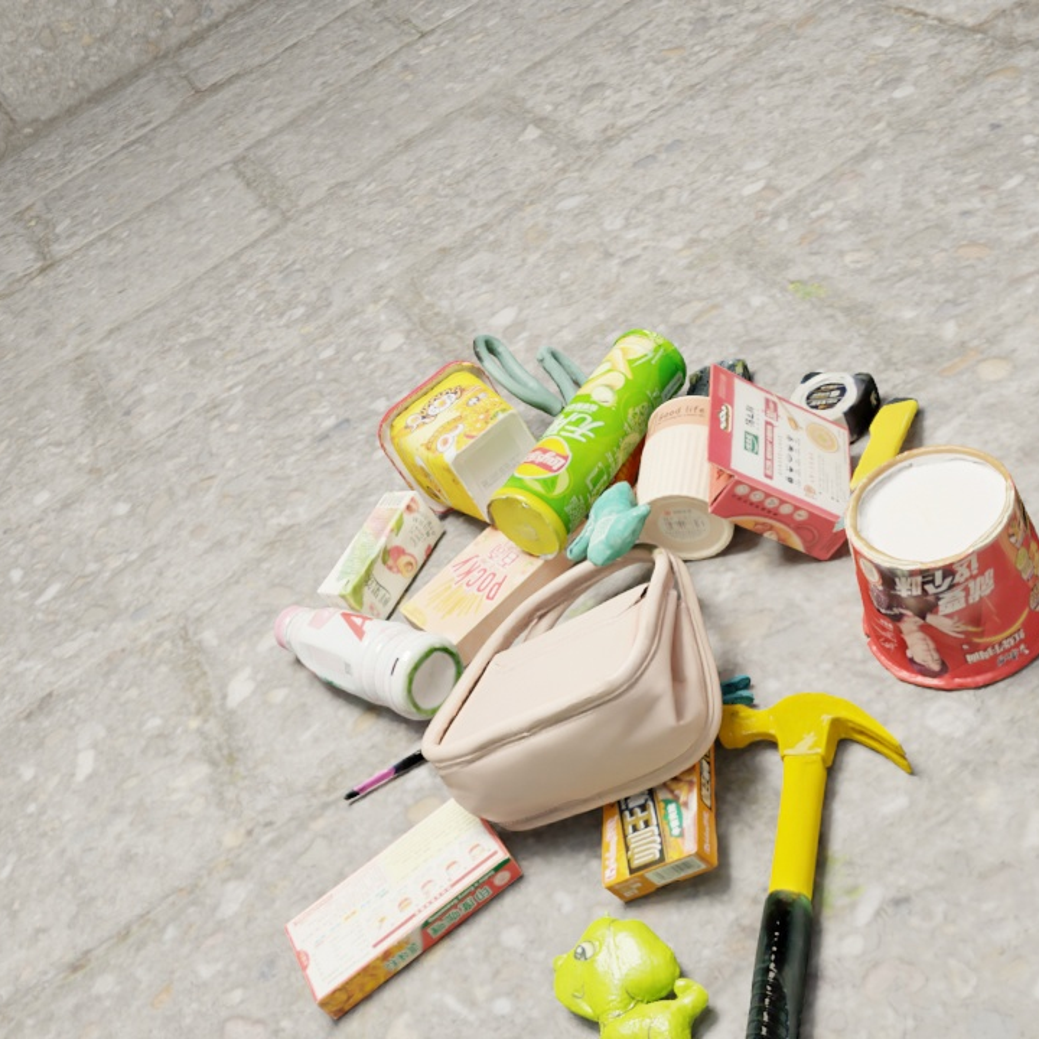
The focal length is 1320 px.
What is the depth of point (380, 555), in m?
1.132
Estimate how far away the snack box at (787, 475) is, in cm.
99.4
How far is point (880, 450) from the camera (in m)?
0.978
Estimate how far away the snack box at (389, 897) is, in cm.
90.3
